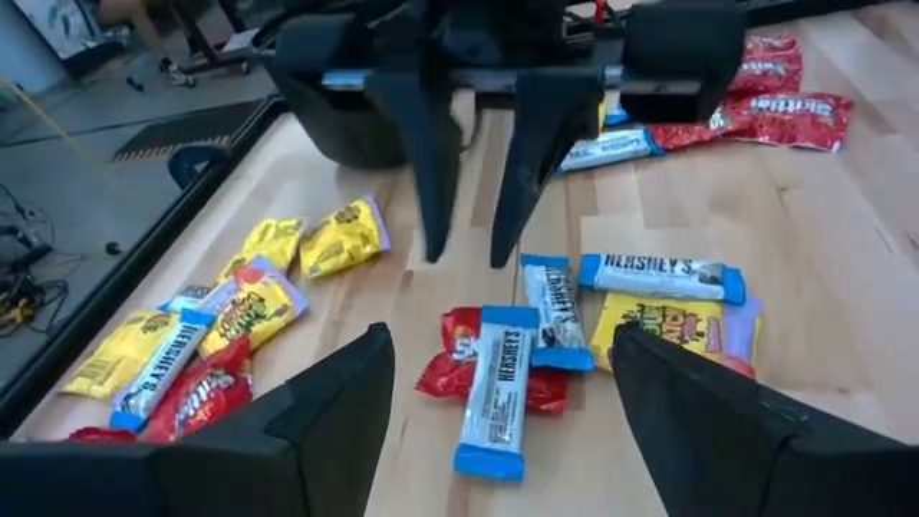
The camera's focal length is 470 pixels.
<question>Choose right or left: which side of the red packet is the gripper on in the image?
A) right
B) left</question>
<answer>A) right</answer>
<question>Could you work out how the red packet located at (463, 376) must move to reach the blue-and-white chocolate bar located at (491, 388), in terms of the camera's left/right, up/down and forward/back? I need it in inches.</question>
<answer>0.6in right; 0.1in down; 0.7in back</answer>
